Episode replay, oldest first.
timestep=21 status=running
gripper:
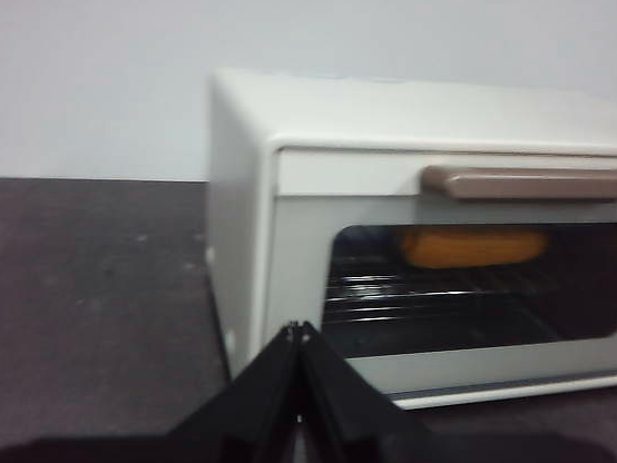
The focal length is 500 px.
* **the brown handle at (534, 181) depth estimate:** 0.244 m
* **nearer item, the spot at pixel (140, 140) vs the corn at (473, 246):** The corn at (473, 246)
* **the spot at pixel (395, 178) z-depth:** 0.254 m
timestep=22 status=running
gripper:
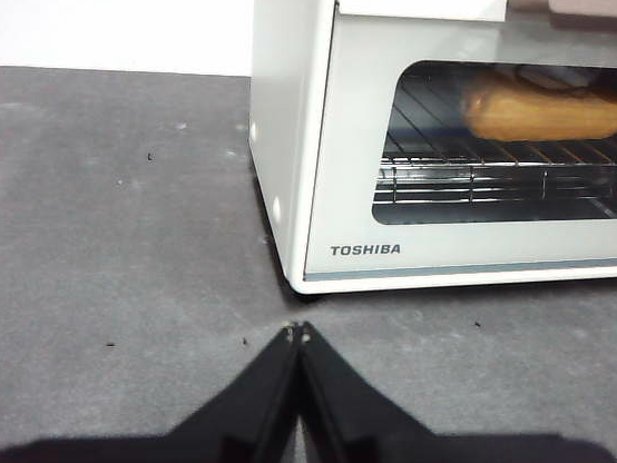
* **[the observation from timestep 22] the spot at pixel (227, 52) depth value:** 0.697 m
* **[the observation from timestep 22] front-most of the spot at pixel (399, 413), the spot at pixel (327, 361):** The spot at pixel (399, 413)
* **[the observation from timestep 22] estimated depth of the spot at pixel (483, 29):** 0.223 m
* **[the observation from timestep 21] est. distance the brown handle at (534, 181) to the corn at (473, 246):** 0.138 m
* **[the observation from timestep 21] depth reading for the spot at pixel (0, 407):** 0.325 m
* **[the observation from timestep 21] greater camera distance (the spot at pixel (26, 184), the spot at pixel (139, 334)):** The spot at pixel (26, 184)
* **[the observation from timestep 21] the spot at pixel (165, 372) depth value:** 0.374 m
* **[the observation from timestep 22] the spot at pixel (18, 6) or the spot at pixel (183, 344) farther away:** The spot at pixel (18, 6)
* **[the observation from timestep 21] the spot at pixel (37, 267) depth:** 0.488 m
